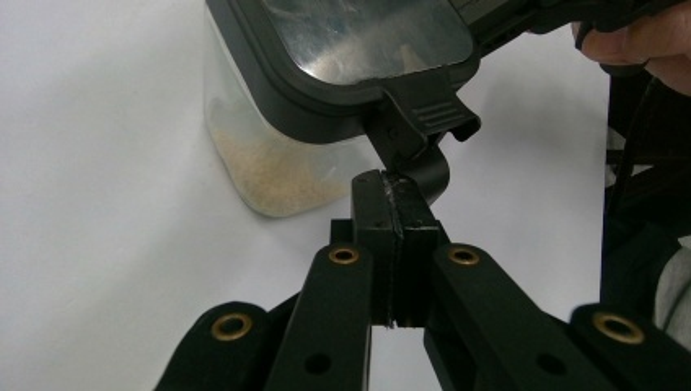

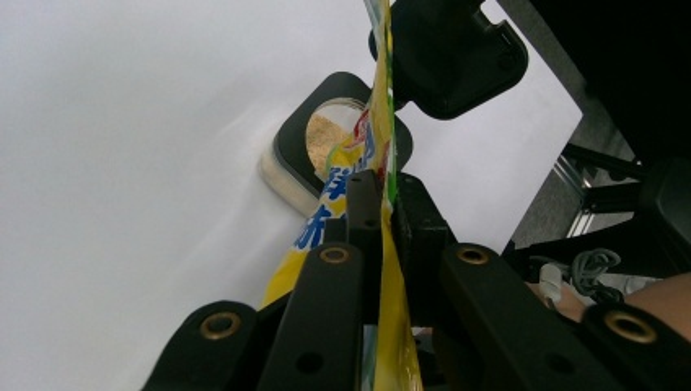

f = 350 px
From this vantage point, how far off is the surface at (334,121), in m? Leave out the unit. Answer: 0.220
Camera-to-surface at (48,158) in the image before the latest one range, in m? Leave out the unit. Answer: 0.139
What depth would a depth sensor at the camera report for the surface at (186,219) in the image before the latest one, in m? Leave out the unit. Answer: 0.147
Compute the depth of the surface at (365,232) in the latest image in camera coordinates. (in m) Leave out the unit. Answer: 0.084
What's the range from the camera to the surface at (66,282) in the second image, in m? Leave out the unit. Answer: 0.222
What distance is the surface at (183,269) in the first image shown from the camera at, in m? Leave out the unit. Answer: 0.138
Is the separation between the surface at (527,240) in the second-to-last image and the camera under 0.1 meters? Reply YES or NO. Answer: NO
